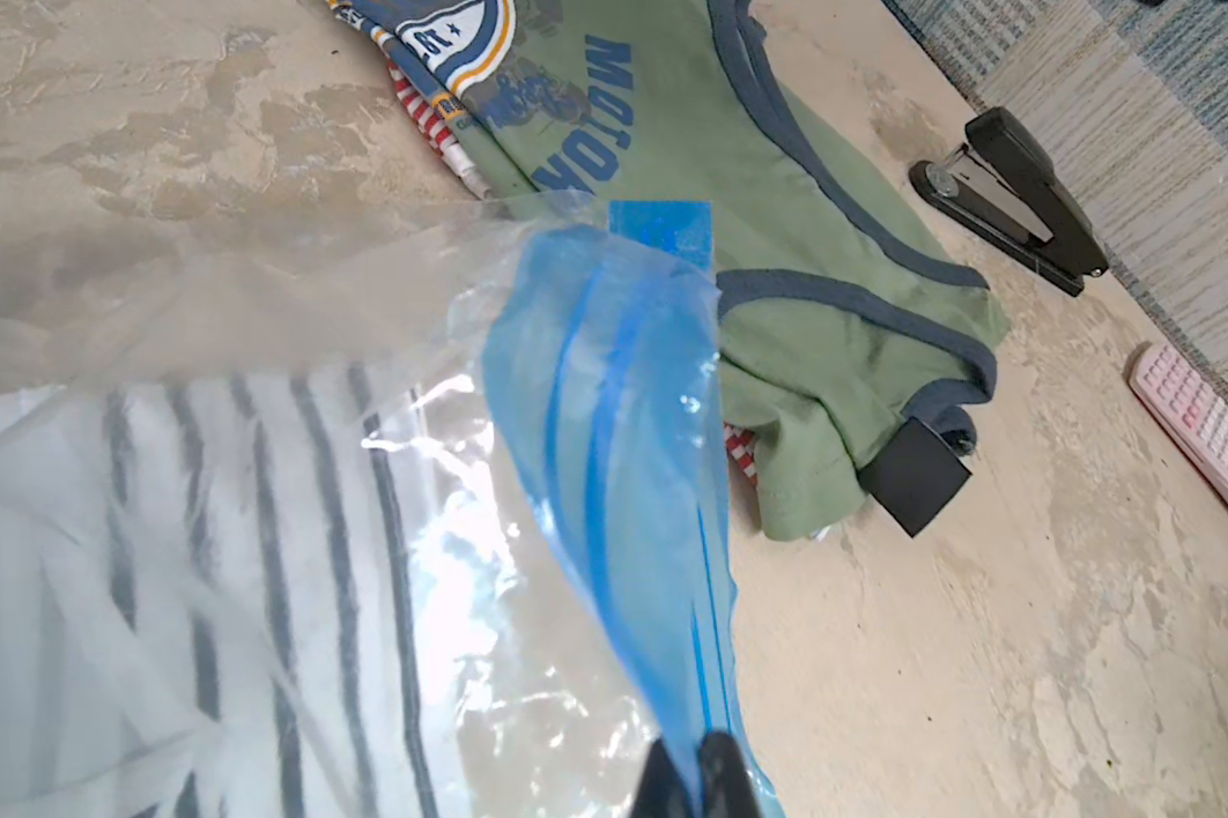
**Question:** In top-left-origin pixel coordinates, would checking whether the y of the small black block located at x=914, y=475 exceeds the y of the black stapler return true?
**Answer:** yes

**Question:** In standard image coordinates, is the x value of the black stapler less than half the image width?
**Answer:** no

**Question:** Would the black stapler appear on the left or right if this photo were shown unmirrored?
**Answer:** right

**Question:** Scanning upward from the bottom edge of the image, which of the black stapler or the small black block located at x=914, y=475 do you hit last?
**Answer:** the black stapler

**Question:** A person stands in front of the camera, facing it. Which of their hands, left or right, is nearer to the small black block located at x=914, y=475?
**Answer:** left

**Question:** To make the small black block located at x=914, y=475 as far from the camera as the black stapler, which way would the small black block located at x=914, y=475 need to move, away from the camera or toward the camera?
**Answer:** away from the camera

